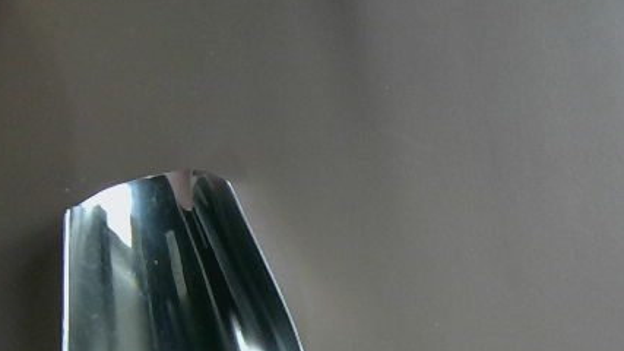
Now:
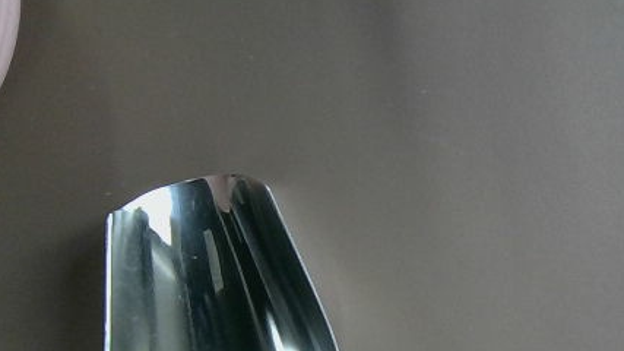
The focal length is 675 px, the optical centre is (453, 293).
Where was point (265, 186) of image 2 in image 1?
[227, 183]
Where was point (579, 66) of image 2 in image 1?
[542, 63]
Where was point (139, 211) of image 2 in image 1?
[98, 208]
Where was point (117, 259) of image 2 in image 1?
[75, 256]
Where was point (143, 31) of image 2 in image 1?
[102, 26]
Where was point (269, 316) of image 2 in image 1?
[232, 315]
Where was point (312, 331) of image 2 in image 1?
[276, 329]
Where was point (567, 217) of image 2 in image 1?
[532, 213]
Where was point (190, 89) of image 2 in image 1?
[150, 85]
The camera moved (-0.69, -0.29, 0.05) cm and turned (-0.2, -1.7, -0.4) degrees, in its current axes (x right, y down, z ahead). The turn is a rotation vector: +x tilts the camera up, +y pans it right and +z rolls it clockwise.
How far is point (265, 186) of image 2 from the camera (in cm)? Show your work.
Same point in image 1: (227, 183)
Lens distortion: small
Without the rotation = (227, 183) rotated by (0.2, 1.7, 0.4) degrees = (250, 180)
Parallax in x = 250 - 265 = -15 px
Pixels from centre = 250 - 453 = -203 px
Depth = (focal length * move right - pixels from centre * move ahead) / parallax = (675 * (-0.69) - (-203) * 0.05) / (-15) = (-465.75 - (-10.15)) / (-15) = -455.6 / (-15) = 30.4 cm
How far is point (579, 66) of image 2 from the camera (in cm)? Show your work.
Same point in image 1: (542, 63)
Lens distortion: small
Without the rotation = (542, 63) rotated by (0.2, 1.7, 0.4) degrees = (564, 60)
Parallax in x = 564 - 579 = -15 px
Pixels from centre = 564 - 453 = 111 px
Depth = (focal length * move right - pixels from centre * move ahead) / parallax = (675 * (-0.69) - 111 * 0.05) / (-15) = (-465.75 - 5.55) / (-15) = -471.3 / (-15) = 31.4 cm
